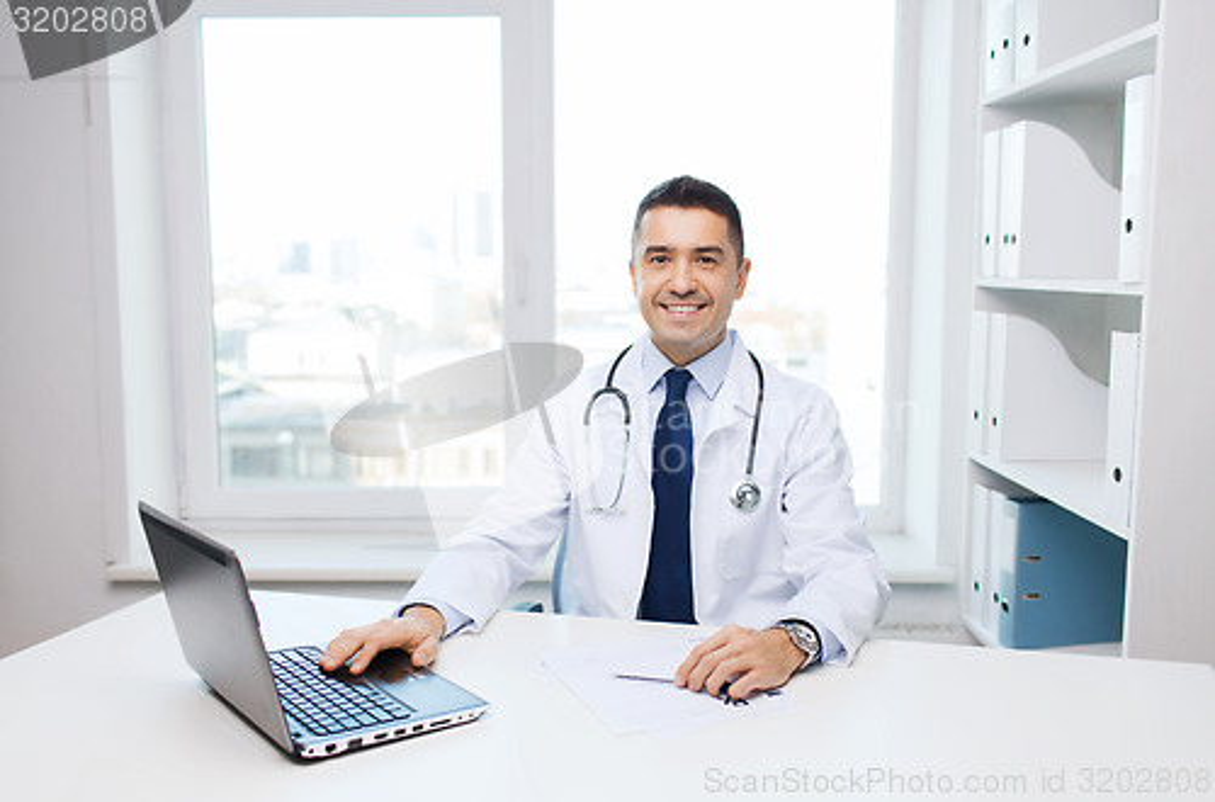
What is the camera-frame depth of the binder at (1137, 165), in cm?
156.0
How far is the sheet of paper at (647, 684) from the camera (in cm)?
121.2
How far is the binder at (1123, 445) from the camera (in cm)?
161.4
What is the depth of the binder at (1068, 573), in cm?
208.4
